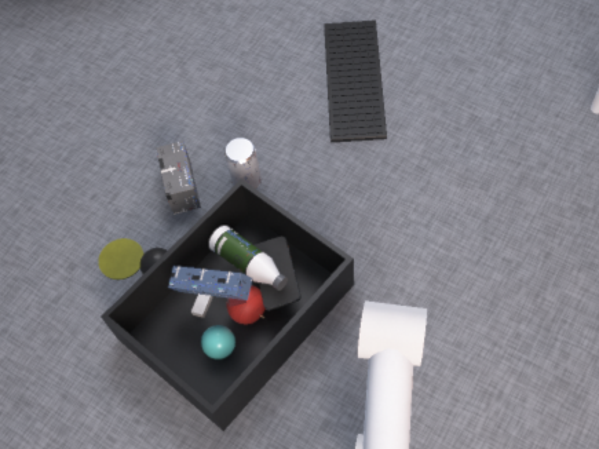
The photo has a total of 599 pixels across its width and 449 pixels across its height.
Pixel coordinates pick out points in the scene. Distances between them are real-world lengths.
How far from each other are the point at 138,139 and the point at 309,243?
529mm

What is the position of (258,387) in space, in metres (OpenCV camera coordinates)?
(-0.080, 0.317, 1.502)

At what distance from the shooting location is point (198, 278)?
1.490m

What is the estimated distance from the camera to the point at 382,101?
72.33 inches

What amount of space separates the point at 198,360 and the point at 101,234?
382 millimetres

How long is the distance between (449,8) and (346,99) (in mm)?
393

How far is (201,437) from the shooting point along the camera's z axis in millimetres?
1483

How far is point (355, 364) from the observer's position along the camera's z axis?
1534 millimetres

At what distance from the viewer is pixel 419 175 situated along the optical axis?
5.720 ft

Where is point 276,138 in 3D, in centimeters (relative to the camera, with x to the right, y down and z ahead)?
(-5.4, -19.9, 182.4)

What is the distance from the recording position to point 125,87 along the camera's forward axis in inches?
76.14

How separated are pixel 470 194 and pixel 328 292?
42.2 cm

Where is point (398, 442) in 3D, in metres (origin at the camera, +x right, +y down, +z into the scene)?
(0.130, 0.287, 1.011)

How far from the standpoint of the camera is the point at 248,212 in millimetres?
1720

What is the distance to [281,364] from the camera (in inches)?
60.43

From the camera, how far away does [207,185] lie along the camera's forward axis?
5.815 ft
